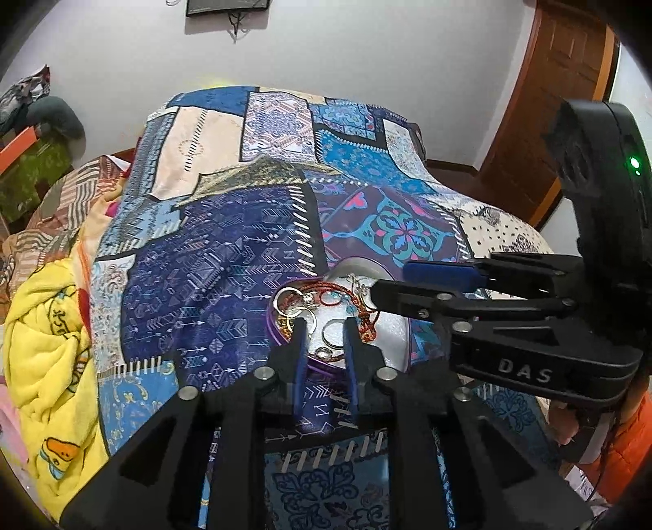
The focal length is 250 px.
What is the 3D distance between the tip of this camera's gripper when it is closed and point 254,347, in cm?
6.6

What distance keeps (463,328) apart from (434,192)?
52.4 cm

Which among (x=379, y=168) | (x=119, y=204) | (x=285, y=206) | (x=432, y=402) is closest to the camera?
(x=432, y=402)

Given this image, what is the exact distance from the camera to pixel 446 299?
101 mm

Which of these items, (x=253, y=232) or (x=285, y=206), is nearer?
(x=253, y=232)

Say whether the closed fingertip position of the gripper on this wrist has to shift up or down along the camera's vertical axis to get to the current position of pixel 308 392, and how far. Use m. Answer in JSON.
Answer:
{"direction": "down", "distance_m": 0.051}

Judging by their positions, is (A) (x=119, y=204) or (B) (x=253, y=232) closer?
(B) (x=253, y=232)

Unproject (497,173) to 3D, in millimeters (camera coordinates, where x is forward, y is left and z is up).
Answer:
(1659, -1438, 750)

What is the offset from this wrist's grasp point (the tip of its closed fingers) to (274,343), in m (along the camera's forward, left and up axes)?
(0.036, 0.037, -0.022)

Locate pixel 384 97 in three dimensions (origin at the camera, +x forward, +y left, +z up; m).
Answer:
(1.294, -0.358, 1.033)

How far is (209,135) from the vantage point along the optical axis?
1.462 ft

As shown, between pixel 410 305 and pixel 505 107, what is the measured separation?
7.563ft

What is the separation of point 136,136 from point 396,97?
1.593 meters

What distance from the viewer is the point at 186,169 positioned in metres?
0.383

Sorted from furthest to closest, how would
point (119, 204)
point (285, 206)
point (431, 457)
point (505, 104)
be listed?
point (505, 104)
point (119, 204)
point (285, 206)
point (431, 457)

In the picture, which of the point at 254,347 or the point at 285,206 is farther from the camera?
the point at 285,206

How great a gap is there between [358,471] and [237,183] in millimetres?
348

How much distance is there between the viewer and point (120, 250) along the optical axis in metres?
0.226

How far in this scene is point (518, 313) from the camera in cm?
7.7

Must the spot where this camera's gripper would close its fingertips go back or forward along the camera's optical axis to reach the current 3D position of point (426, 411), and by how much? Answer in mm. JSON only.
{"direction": "back", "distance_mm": 71}

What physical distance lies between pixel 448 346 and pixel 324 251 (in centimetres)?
16.9

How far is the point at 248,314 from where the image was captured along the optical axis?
0.588ft

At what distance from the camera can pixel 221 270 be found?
0.626 ft

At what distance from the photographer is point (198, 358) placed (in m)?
0.157

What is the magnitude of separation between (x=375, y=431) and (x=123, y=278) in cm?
27.3

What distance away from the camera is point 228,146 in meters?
0.461

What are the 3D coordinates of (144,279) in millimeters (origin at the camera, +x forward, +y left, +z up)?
(198, 180, -16)
